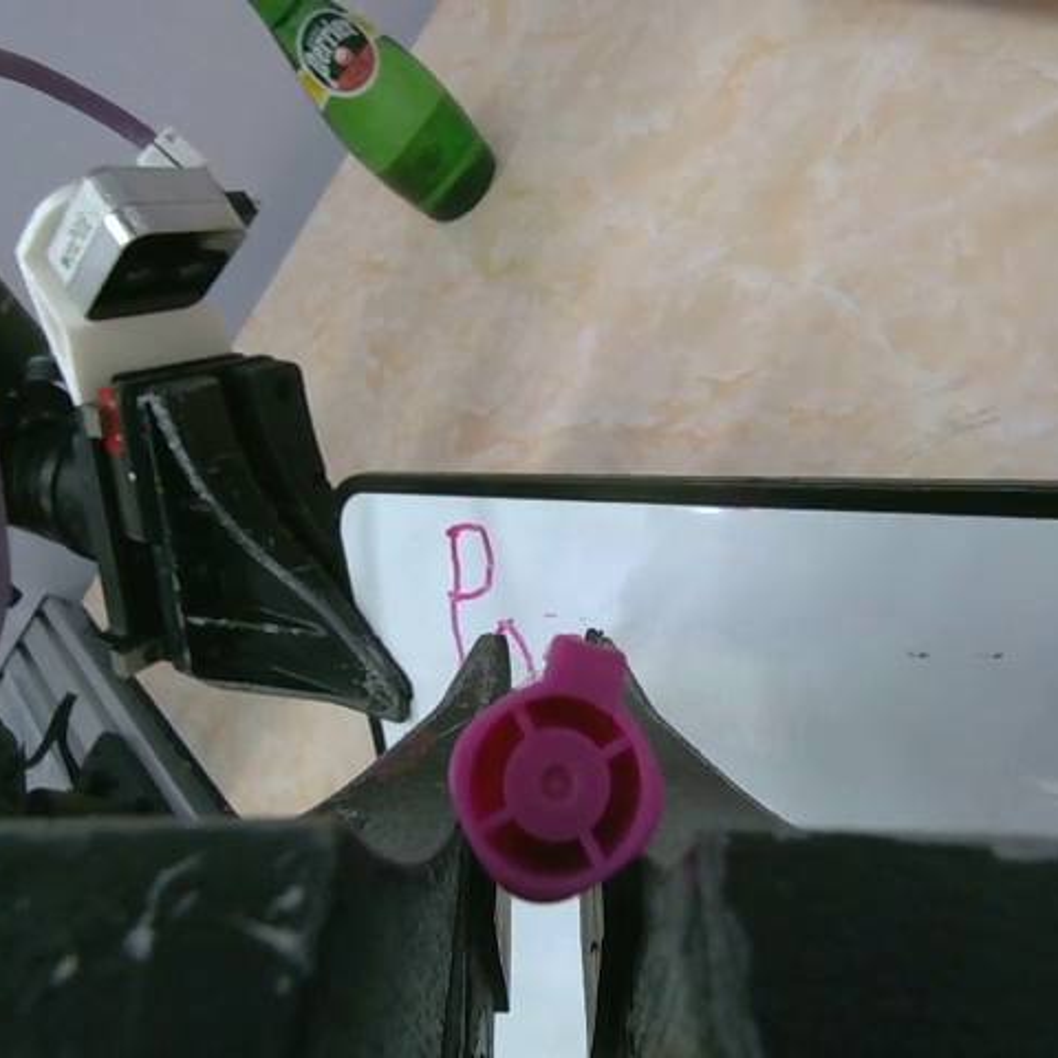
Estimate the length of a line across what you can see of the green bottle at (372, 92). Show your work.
Real size: about 6.2 cm
Edge pixels: (335, 130), (411, 54)
Size in the image = sqrt((411 - 335)^2 + (130 - 54)^2) = 107 px
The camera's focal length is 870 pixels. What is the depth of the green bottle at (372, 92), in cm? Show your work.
Distance from the camera = focal length * real size / size in the image = 870 * 6.2 / 107 = 50.4 cm
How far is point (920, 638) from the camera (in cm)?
15.8
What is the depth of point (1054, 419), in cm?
29.1
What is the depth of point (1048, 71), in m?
0.343
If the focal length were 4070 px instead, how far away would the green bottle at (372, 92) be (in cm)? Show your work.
Distance from the camera = focal length * real size / size in the image = 4070 * 6.2 / 107 = 235.8 cm
